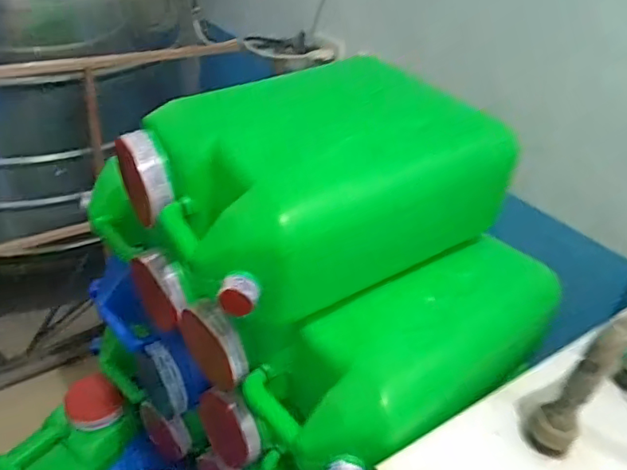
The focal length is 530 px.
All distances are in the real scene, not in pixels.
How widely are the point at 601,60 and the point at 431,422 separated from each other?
0.67 metres

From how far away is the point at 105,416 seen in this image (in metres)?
1.03

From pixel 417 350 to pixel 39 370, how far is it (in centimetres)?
138.7

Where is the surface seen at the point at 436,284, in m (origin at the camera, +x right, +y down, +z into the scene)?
(0.155, 0.063, 0.672)

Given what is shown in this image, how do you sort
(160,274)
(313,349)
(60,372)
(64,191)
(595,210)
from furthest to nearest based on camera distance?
(60,372) → (64,191) → (595,210) → (160,274) → (313,349)

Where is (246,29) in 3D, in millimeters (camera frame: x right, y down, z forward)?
(-195, -600, 1531)

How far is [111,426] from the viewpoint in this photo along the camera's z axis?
40.50 inches

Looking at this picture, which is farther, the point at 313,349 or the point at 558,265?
the point at 558,265

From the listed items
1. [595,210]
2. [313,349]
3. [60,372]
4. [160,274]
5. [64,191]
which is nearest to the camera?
[313,349]

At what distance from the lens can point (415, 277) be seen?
0.68 m

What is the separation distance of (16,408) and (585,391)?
1602 millimetres

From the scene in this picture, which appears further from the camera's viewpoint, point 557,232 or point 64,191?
point 64,191

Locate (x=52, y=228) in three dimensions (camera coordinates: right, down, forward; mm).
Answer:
(-718, -19, 1428)

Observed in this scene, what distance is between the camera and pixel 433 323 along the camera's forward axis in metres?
0.65

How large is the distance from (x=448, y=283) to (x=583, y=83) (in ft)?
1.64

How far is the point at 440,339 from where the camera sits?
652 millimetres

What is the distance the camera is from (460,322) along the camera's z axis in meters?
0.66

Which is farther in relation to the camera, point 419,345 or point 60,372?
point 60,372

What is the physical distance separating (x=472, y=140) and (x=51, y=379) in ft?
4.92

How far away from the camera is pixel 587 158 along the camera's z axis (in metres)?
0.94

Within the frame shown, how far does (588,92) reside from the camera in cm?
91.6

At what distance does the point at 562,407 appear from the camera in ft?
1.80
